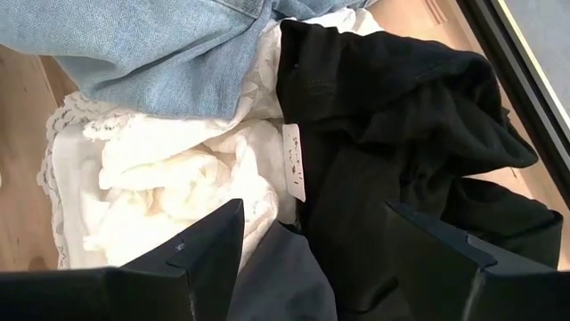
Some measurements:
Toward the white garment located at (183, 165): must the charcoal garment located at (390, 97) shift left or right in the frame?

left

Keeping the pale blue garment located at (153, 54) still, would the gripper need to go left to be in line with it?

Yes

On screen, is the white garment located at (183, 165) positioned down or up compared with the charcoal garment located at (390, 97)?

down

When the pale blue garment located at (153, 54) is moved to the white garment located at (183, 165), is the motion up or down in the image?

down

